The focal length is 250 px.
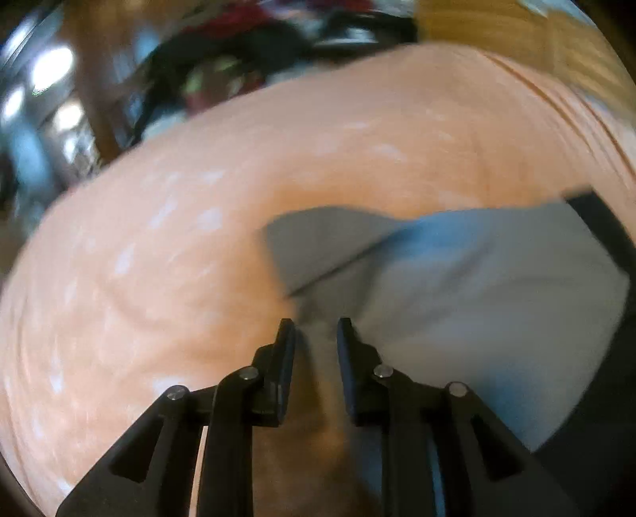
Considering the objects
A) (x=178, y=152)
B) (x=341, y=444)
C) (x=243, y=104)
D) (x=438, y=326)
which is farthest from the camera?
(x=243, y=104)

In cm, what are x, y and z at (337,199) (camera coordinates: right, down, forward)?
(1.7, -5.5, 20.2)

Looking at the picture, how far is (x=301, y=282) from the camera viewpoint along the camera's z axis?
149mm

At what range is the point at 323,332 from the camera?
0.418 feet

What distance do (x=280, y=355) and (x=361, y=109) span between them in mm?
432

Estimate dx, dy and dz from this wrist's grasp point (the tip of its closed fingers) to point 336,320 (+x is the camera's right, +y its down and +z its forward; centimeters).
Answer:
(1.1, -0.5, 0.0)

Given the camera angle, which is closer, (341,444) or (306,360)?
(341,444)

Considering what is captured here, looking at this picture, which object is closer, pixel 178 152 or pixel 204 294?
pixel 204 294

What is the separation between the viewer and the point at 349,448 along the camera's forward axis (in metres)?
0.08

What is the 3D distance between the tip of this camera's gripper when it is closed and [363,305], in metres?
0.03

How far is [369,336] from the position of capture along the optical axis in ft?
0.40

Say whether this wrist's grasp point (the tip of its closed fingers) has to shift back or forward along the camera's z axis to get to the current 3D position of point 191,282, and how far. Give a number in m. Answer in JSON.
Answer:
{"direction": "forward", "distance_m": 0.031}

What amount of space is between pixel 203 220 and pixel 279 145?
0.521 feet

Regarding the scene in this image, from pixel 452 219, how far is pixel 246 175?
21.2cm

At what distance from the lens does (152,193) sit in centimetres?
28.0

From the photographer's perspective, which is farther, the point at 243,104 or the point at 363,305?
the point at 243,104

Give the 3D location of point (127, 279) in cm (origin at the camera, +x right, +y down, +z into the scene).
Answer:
(-17.0, 1.3, 17.4)

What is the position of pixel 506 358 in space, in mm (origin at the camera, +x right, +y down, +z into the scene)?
(100, 49, 95)

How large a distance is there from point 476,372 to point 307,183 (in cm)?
20.4

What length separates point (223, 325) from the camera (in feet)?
0.44

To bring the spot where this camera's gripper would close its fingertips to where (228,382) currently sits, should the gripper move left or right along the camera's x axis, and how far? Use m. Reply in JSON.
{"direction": "left", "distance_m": 0.030}

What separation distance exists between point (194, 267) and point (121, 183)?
1.230ft

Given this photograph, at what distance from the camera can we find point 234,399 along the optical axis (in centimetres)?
6.7

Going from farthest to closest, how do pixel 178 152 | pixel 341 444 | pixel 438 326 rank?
1. pixel 178 152
2. pixel 438 326
3. pixel 341 444

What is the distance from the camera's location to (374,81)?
55.2 centimetres

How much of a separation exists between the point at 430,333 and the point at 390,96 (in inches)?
20.41

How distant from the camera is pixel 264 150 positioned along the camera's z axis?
29.7cm
